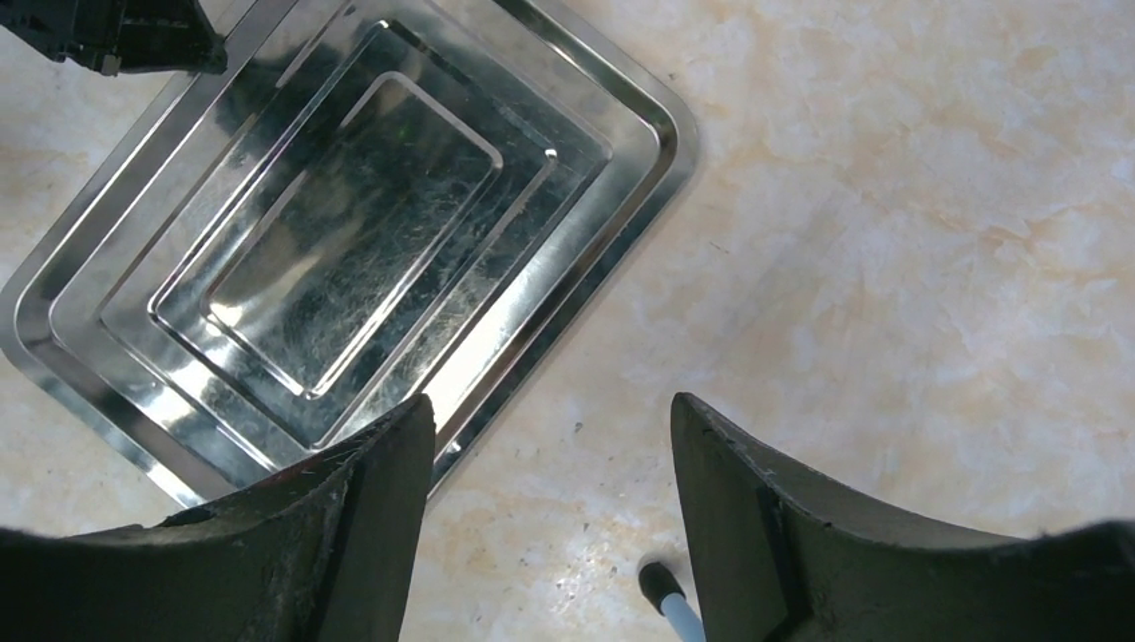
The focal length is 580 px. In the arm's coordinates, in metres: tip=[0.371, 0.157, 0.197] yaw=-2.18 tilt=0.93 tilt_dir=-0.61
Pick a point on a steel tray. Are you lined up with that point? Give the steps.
Steel tray: at (360, 213)
Where the gripper would land if lowered straight down: (558, 379)
Offset right in the image ≈ -0.113 m
Offset up in the image ≈ 0.094 m
Image right, in the arm's axes = (cos(yaw), sin(yaw)) = (cos(-2.18), sin(-2.18)) = (-0.572, -0.820)
Image up, in the arm's axes = (-sin(yaw), cos(yaw)) = (0.820, -0.572)
Move = offset right × image right + offset up × image up = -0.113 × (-0.572, -0.820) + 0.094 × (0.820, -0.572) = (0.142, 0.039) m
Goal = tip + move = (0.371, 0.157) + (0.142, 0.039) = (0.513, 0.196) m
Distance to move = √(0.142² + 0.039²) = 0.147 m
Lined up (within 0.02 m)? 0.147 ≥ 0.02, so no
